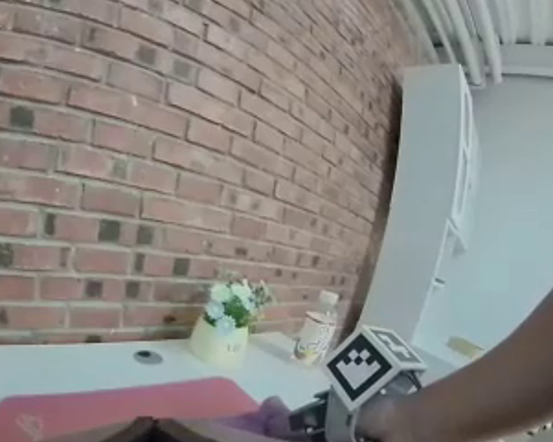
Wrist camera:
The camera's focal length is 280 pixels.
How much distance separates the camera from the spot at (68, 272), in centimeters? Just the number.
39.3
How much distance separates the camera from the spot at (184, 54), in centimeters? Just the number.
55.0
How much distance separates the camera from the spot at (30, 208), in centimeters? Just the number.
33.7
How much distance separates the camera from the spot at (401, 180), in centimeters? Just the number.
130.5
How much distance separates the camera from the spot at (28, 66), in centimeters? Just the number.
32.0
